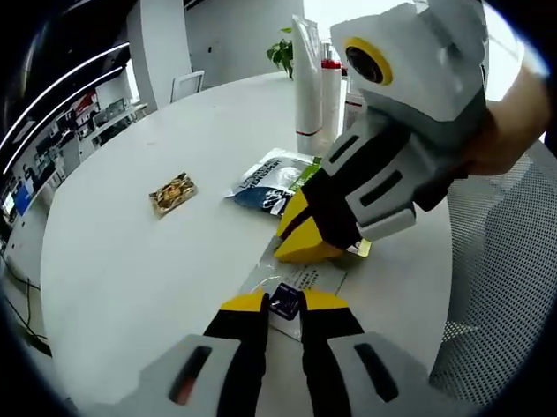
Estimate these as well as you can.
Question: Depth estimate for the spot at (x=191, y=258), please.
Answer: ~0.151 metres

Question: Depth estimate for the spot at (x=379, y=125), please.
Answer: ~0.097 metres

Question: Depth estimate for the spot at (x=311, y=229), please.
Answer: ~0.111 metres

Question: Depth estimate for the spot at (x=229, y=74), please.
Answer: ~2.505 metres

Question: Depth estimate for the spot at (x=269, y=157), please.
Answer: ~0.250 metres

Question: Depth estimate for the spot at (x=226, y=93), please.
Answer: ~0.684 metres

